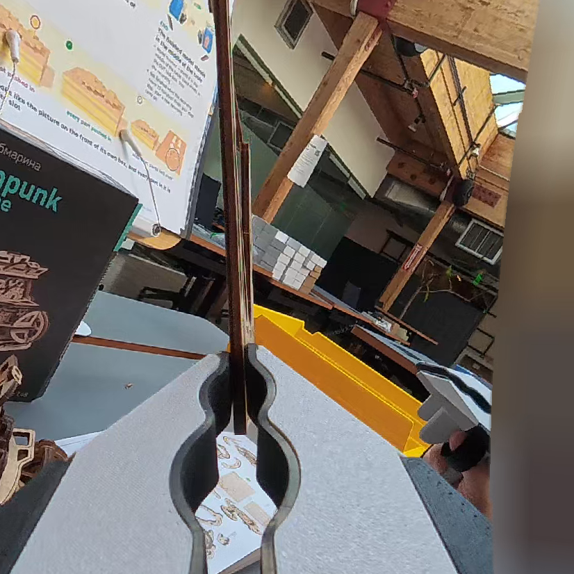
**From the viewpoint of this shot, is the spot at pixel (178,390) under 8.7 in away?
A: No
B: Yes**
B: Yes

**Which one is more in the foreground, the spot at pixel (372,382) or the spot at pixel (142,442)?
A: the spot at pixel (142,442)
B: the spot at pixel (372,382)**
A: the spot at pixel (142,442)

**What's the camera's distance to the spot at pixel (338,561)?
A: 2 in
B: 8 in
C: 5 in
D: 3 in**
D: 3 in

**Quick one: depth of the spot at pixel (297,134)?
A: 137 in
B: 212 in
C: 57 in
D: 88 in**
B: 212 in

**which one is more distant the spot at pixel (447,561) or the spot at pixel (429,19)
A: the spot at pixel (429,19)
B: the spot at pixel (447,561)**
A: the spot at pixel (429,19)

